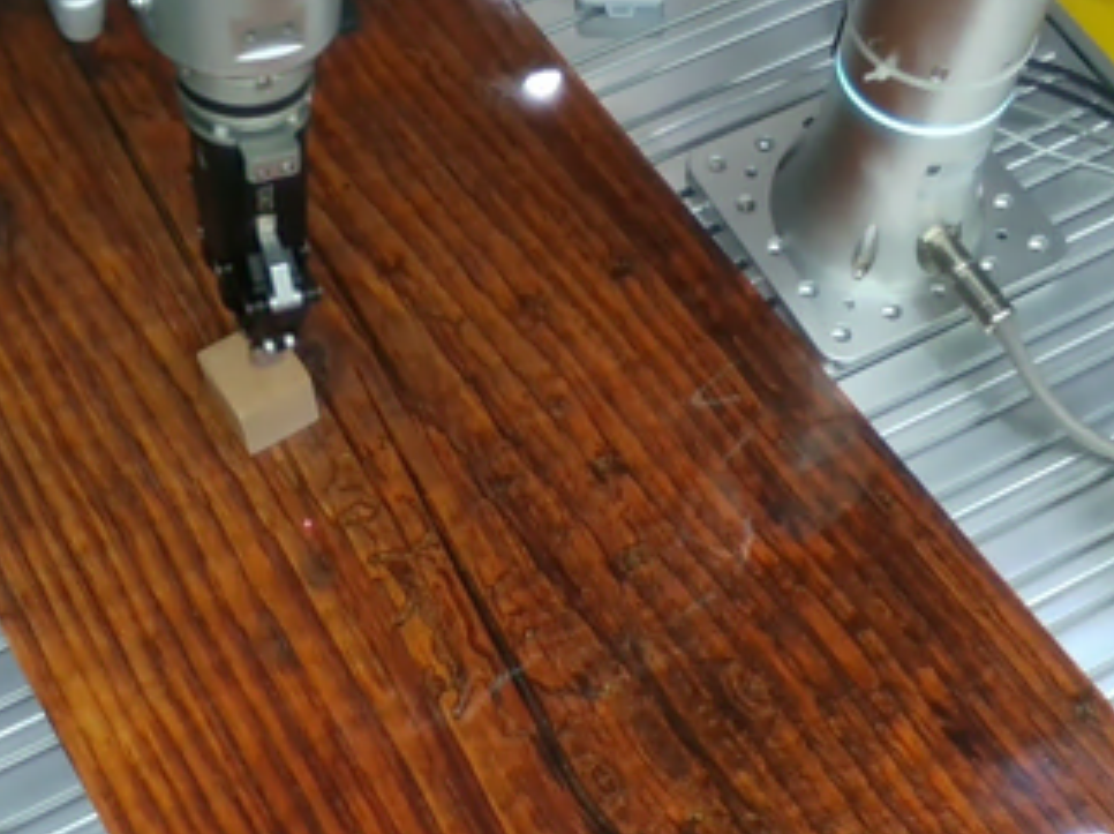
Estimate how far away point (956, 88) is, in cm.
104.1
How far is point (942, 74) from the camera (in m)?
1.03
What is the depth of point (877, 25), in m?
1.03
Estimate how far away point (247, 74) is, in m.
0.75
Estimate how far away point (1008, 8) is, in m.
0.98
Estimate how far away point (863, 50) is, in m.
1.06
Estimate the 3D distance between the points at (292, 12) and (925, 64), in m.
0.47
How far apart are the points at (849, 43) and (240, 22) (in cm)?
50.7
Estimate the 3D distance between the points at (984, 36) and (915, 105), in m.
0.07
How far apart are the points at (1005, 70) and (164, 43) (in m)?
0.57
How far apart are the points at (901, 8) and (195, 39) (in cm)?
48.7
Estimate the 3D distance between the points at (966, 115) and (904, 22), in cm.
9.0
